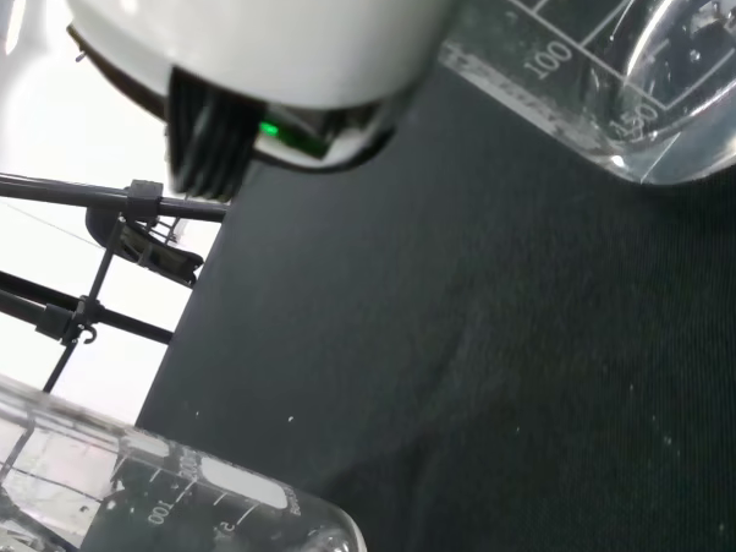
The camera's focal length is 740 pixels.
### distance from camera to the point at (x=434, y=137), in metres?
0.256 m.

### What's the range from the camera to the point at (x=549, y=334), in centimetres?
14.4 cm.

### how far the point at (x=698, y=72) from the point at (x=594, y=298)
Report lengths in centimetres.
4.5 cm.

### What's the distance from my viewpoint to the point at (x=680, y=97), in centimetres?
11.1 cm.

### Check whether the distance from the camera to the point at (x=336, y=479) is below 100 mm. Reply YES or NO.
NO.

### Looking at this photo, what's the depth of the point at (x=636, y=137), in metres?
0.118 m.

